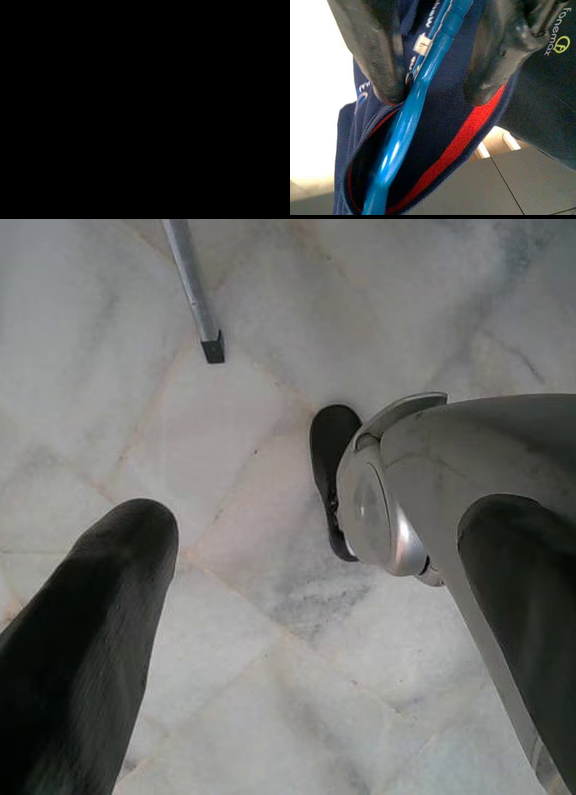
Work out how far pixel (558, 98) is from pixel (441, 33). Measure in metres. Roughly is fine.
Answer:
About 0.26 m, straight-line.
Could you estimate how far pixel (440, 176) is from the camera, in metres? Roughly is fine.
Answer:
0.10 m.
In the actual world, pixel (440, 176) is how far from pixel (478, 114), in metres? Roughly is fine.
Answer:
My estimate is 0.04 m.
